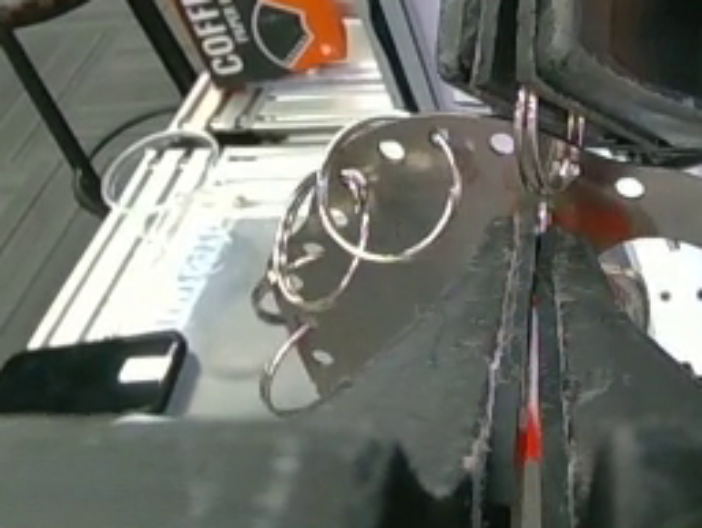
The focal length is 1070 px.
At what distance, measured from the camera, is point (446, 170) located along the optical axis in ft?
0.48

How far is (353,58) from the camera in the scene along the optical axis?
40.51 inches

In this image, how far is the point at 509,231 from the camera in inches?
5.43

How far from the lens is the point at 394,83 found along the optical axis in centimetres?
79.8

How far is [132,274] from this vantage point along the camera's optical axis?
35.68 inches

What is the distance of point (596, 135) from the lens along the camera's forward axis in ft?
0.47

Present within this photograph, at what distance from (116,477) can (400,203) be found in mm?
113

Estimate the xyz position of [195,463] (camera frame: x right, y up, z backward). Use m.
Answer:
(-0.005, -0.006, -0.037)

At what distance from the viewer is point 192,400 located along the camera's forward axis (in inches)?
31.24

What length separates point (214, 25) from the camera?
999 millimetres

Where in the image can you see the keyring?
[534, 140]

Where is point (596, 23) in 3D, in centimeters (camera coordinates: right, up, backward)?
(3.1, 3.1, -13.2)

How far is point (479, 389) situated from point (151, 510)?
0.06 metres
